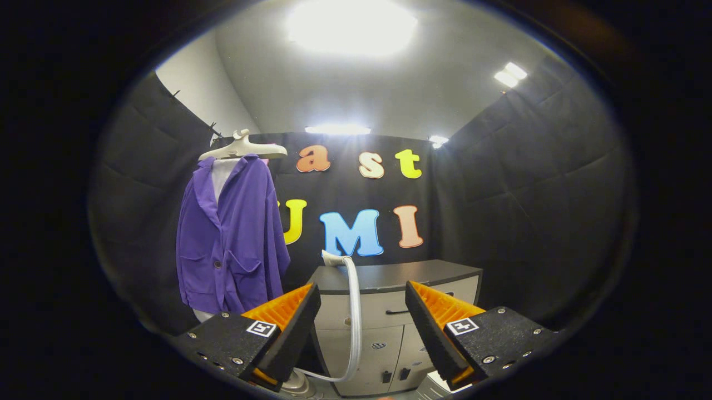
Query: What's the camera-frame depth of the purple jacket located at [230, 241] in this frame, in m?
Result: I'd say 0.380 m.
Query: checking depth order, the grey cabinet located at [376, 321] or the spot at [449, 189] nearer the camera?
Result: The grey cabinet located at [376, 321] is closer.
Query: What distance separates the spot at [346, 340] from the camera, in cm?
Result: Approximately 36.3 cm.
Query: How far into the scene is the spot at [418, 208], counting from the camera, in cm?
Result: 110.6 cm or so.
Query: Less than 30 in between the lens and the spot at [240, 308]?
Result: Yes.
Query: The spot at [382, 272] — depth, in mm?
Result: I'd estimate 575 mm.
